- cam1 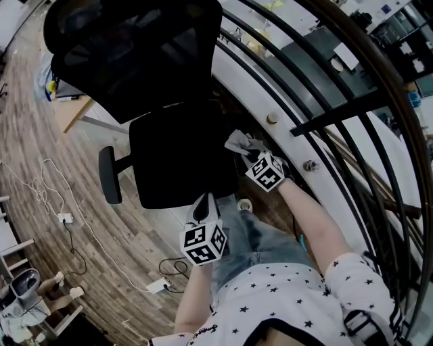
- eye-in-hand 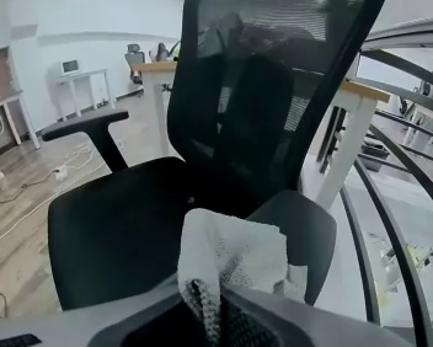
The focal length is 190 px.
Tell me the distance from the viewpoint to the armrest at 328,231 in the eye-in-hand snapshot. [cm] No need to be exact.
16 centimeters
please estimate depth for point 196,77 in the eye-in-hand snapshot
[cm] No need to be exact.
47 centimeters
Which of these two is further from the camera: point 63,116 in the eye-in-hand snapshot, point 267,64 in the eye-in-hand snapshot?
point 63,116 in the eye-in-hand snapshot
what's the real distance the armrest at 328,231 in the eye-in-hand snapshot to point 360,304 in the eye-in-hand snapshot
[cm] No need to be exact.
69 centimeters
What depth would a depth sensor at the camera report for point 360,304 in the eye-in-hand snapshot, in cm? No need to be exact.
49 centimeters
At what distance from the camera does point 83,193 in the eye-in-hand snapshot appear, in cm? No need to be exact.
44 centimeters
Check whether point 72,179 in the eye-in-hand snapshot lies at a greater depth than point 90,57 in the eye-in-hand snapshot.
no
